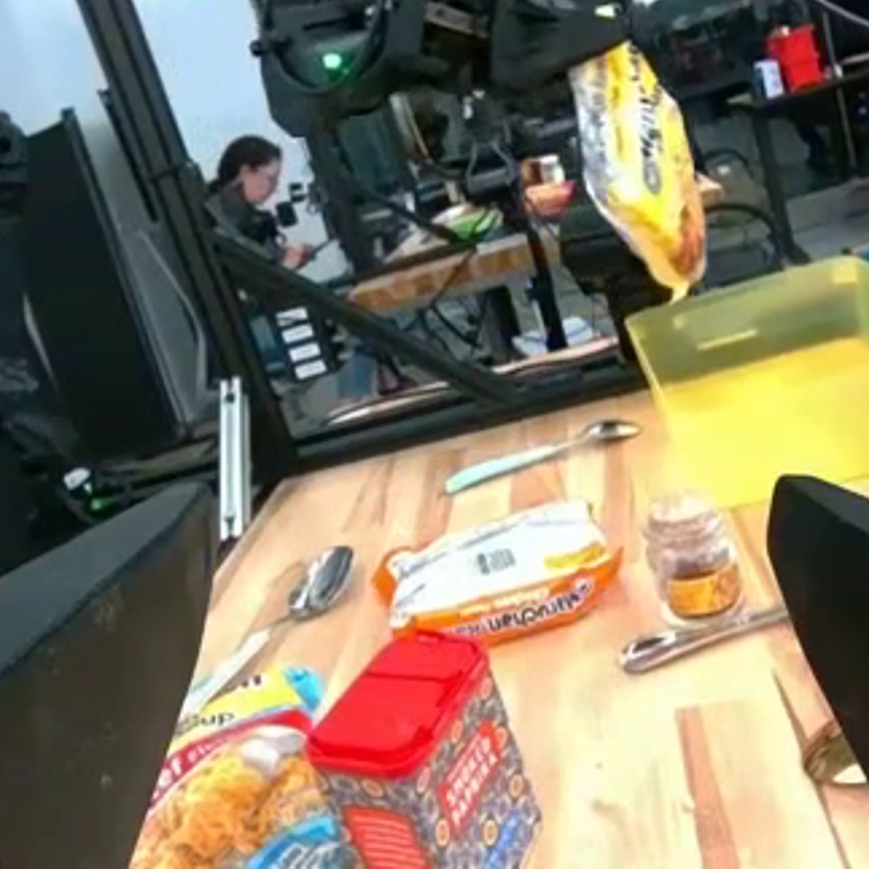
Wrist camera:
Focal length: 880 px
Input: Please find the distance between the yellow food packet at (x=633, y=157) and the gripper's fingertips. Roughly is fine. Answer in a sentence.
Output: Distance from the claw tips to the yellow food packet at (x=633, y=157) is estimated at 42 cm.
